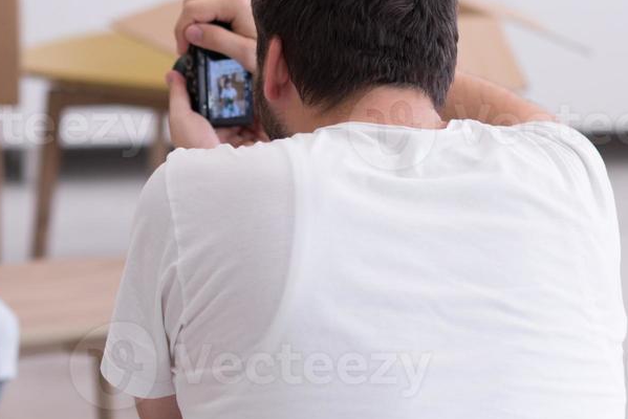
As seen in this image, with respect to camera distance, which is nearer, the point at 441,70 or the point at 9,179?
the point at 441,70

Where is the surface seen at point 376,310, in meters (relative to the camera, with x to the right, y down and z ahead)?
(0.04, 0.07, 1.32)

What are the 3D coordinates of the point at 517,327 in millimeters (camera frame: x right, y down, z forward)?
(149, 86, 1351)

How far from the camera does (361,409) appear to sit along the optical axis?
130 cm

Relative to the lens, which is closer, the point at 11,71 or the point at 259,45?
the point at 259,45

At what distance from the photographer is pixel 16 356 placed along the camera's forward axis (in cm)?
247

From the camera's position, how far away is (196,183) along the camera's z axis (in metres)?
1.34

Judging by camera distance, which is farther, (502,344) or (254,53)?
(254,53)

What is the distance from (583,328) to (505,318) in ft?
0.24

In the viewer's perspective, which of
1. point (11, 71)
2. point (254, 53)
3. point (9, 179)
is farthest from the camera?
point (9, 179)

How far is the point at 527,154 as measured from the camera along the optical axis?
4.61ft

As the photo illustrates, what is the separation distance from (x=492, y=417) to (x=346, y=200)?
189 millimetres

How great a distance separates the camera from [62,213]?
4.22 meters

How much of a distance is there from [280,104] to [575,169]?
0.80 ft

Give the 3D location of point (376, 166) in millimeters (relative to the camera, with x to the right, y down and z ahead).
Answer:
(47, -33, 1363)

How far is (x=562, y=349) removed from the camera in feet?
4.49

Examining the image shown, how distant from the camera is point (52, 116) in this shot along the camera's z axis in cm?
343

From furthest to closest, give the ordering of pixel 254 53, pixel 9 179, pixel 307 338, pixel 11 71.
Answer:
pixel 9 179 > pixel 11 71 > pixel 254 53 > pixel 307 338

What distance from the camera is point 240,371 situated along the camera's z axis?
1334 millimetres

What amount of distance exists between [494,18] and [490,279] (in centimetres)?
175

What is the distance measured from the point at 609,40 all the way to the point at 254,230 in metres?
3.39

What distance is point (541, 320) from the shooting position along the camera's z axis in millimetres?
1361

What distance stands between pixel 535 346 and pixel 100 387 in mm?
1608
